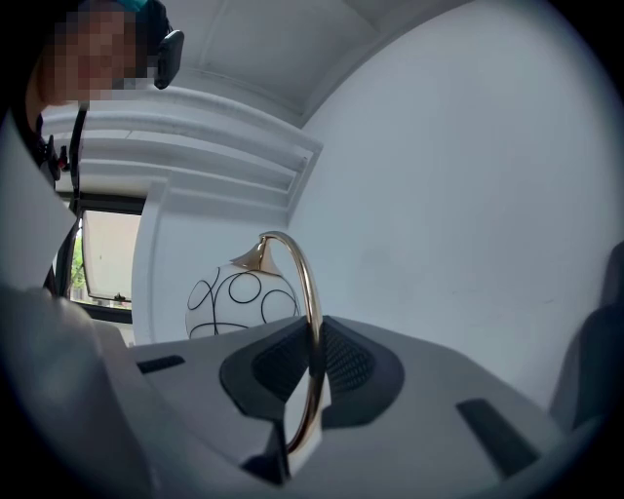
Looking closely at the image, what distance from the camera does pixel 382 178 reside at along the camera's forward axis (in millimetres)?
554

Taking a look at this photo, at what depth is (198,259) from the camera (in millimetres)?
807

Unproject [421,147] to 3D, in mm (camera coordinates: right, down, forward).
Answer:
(404, -371, 416)

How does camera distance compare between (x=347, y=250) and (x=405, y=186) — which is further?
(x=347, y=250)

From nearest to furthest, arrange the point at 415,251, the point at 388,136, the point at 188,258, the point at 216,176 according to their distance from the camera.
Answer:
the point at 415,251
the point at 388,136
the point at 188,258
the point at 216,176

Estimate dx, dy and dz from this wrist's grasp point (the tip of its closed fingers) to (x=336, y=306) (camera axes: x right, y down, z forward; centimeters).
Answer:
(12.1, 24.8, 59.1)

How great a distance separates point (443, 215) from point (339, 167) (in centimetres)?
59.1

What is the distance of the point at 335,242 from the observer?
747 mm

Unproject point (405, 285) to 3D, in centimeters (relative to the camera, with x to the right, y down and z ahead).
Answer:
(31.7, 13.5, 45.6)

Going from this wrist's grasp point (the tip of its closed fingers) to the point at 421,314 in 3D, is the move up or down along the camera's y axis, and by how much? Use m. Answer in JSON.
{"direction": "down", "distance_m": 0.172}

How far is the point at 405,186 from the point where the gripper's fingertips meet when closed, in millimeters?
578

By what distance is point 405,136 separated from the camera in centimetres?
46.6

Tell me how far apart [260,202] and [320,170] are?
1.826ft

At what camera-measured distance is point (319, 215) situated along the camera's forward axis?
2.888 feet

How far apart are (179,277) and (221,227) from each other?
43.2cm

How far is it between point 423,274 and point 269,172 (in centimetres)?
125.9

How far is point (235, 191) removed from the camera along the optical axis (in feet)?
3.419

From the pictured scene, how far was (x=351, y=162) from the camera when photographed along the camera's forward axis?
2.288 feet

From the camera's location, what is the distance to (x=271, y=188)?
1.233m

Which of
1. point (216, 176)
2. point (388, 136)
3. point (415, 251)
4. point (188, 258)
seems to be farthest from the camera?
point (216, 176)

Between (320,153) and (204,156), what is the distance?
33.49 inches

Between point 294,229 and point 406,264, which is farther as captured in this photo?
point 294,229

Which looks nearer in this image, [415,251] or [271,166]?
[415,251]

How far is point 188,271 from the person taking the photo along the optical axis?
756 millimetres

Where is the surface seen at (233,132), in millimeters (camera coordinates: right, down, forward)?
(-522, -741, 740)

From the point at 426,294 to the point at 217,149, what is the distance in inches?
55.88

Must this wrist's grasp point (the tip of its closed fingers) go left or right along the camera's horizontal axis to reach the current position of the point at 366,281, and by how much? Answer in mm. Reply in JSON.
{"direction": "right", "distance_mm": 224}
